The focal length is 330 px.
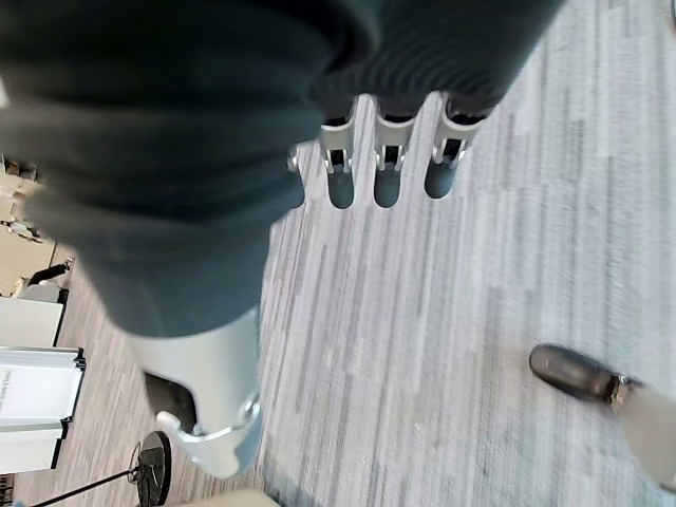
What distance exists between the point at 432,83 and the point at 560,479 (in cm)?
67.4

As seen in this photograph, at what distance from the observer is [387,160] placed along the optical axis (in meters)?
0.153

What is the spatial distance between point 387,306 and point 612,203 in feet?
1.529

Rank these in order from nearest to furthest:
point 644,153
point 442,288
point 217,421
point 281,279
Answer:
point 217,421, point 644,153, point 442,288, point 281,279

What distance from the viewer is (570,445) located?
0.522m

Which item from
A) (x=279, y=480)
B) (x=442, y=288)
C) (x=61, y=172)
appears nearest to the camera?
(x=61, y=172)

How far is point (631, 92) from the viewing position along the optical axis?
56.7cm

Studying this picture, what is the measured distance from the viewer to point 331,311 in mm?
966

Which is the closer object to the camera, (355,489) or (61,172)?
(61,172)

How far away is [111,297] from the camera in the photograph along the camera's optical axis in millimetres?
62

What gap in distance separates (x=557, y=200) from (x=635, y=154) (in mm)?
125

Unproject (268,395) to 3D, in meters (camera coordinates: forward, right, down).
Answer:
(1.078, -0.173, 0.405)

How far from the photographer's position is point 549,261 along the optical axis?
59.9 cm

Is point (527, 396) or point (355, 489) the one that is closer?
point (527, 396)

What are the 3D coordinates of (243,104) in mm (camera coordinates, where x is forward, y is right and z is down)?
(54, -13, -27)

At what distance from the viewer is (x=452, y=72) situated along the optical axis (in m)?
0.071

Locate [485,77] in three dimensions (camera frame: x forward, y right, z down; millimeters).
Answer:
(77, 37, -44)

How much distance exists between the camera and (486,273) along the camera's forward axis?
67.3cm

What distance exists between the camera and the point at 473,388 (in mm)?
642

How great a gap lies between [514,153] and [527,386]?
452 mm

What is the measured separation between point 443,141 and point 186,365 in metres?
0.131

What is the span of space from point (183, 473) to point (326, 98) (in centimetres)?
164.8

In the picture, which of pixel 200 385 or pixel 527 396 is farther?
pixel 527 396
